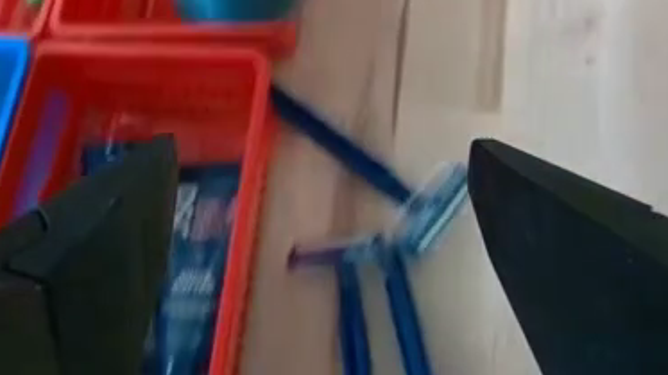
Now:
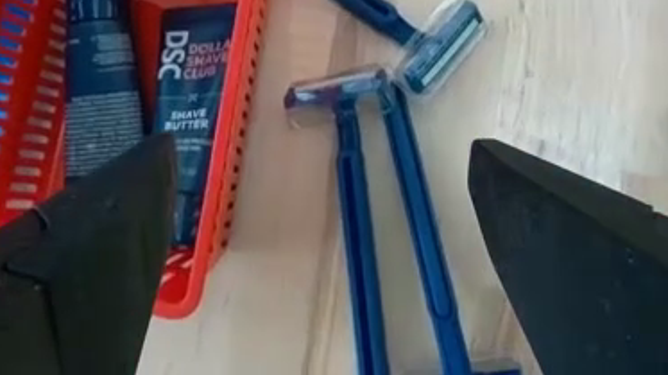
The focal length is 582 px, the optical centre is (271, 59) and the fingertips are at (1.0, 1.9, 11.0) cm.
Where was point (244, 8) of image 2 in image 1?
[248, 174]
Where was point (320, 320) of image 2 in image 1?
out of view
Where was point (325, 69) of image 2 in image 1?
[326, 227]
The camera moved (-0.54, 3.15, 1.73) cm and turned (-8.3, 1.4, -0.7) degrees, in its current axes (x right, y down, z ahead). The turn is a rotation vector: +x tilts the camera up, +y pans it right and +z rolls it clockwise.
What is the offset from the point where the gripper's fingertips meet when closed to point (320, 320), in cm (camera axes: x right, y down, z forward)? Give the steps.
In image 1: out of view, so can't triangulate
Depth by eye ≈ 21.6 cm
Right of the camera = (x - centre x) * depth / focal length = (320 - 271) * 21.6 / 582 = 1.8 cm
Down from the camera = (y - centre y) * depth / focal length = (320 - 59) * 21.6 / 582 = 9.7 cm
From the fingertips = (right, down, depth) - fingertips = (1.8, 9.7, 21.6) - (1.0, 1.9, 11.0) = (0.8, 7.8, 10.6) cm
Between the fingers? no
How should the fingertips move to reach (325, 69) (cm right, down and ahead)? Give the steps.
In image 1: (326, 227)
Lens distortion: small
With the camera's turn undone = (326, 227) rotated by (8.3, -1.4, 0.7) degrees = (309, 139)
Parallax in y = 139 - 69 = 70 px
Pixels from centre = 139 - 59 = 80 px
Depth = (focal length * move down - pixels from centre * move ahead) / parallax = (582 * 3.15 - 80 * 1.73) / 70 = (1833.3 - 138.4) / 70 = 1694.9 / 70 = 24.2 cm
Right of the camera = (x - centre x) * depth / focal length = (325 - 271) * 24.2 / 582 = 2.2 cm
Down from the camera = (y - centre y) * depth / focal length = (69 - 59) * 24.2 / 582 = 0.4 cm
From the fingertips = (right, down, depth) - fingertips = (2.2, 0.4, 24.2) - (1.0, 1.9, 11.0) = (1.2, -1.5, 13.2) cm
Between the fingers? no
